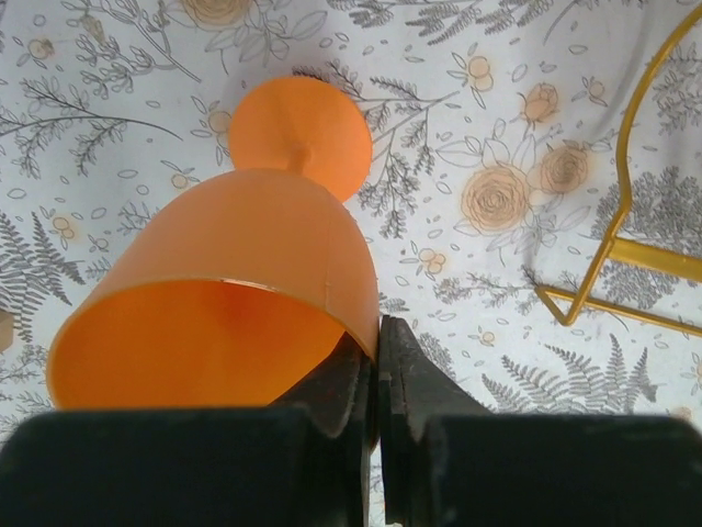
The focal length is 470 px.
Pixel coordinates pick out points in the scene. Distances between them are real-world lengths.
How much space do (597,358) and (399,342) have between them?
248mm

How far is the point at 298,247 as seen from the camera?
0.368 ft

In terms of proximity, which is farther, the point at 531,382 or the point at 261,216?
the point at 531,382

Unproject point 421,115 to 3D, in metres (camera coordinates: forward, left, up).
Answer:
(0.250, -0.038, 0.078)

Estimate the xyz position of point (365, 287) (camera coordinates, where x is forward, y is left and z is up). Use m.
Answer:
(0.124, -0.004, -0.006)

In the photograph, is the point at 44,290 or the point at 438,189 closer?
the point at 438,189

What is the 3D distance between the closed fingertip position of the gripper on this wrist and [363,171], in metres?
0.12

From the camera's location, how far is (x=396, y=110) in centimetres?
24.9

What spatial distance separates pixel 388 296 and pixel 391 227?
4.6 cm

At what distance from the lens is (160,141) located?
10.44 inches

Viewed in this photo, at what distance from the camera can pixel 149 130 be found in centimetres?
26.3

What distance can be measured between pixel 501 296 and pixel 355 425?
0.24 meters

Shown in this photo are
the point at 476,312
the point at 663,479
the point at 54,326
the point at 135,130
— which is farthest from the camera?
the point at 54,326

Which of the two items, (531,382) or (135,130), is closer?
(135,130)

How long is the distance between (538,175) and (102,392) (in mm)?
230

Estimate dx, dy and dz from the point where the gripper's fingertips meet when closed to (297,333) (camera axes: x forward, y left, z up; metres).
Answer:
(0.016, 0.029, -0.004)

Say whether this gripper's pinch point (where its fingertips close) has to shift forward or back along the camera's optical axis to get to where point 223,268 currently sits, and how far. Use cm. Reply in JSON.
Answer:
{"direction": "back", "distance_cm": 5.0}

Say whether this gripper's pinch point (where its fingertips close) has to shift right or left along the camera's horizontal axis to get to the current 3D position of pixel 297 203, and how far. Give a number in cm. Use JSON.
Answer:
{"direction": "left", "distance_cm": 2.4}

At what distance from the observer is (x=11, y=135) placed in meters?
0.27

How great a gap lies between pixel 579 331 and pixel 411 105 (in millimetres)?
180

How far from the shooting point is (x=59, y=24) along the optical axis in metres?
0.24

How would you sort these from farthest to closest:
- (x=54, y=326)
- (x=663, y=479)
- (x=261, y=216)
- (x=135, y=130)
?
(x=54, y=326)
(x=135, y=130)
(x=261, y=216)
(x=663, y=479)

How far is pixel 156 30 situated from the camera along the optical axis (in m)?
0.24

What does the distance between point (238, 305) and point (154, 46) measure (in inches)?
6.21

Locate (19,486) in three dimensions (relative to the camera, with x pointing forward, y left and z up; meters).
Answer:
(0.032, 0.022, -0.015)

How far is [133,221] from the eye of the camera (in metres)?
0.29

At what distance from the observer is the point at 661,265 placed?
221 millimetres
